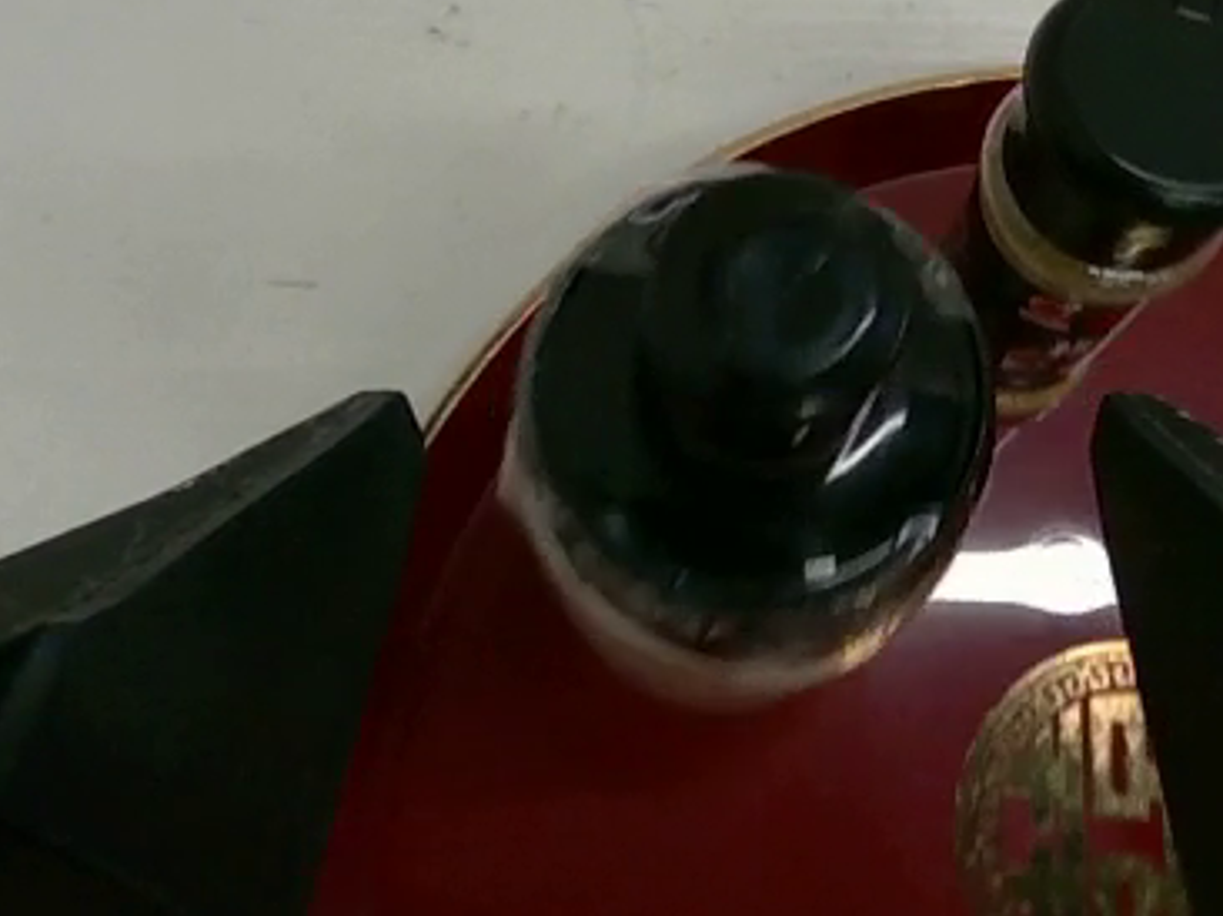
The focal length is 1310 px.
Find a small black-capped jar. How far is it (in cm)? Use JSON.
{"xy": [753, 426], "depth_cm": 12.7}
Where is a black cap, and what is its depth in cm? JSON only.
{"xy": [783, 292], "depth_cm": 12.0}
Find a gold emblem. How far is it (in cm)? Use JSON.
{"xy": [1064, 844], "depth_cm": 24.2}
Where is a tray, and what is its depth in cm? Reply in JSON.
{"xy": [917, 860], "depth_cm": 23.9}
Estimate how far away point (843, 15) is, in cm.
30.4
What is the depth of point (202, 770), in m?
0.099
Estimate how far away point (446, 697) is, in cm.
23.9
